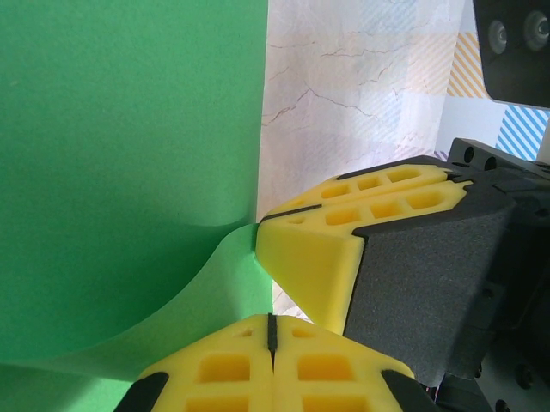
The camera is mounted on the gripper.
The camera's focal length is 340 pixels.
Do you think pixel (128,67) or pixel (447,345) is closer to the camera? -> Pixel (128,67)
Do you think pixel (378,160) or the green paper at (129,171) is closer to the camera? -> The green paper at (129,171)
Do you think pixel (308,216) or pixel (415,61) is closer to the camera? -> Pixel (308,216)
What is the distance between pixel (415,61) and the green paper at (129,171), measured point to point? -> About 27.9cm
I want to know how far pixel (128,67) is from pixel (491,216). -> About 9.0cm
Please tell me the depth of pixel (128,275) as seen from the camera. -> About 8.3cm
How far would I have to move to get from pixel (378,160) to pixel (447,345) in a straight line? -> About 17.8cm
